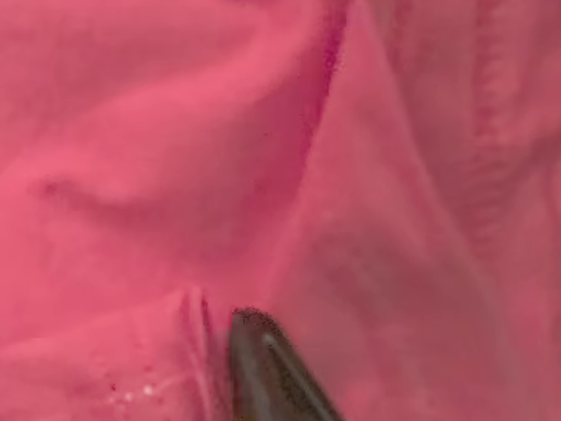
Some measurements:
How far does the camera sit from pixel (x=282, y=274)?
0.099 meters.
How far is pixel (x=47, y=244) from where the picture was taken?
0.105 meters.
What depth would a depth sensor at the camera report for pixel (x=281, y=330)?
0.097 meters.
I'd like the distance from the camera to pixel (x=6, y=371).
0.092 meters.
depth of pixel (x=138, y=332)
0.095 meters.
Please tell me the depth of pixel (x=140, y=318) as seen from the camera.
0.097 meters.
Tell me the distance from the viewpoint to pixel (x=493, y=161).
0.109 meters.
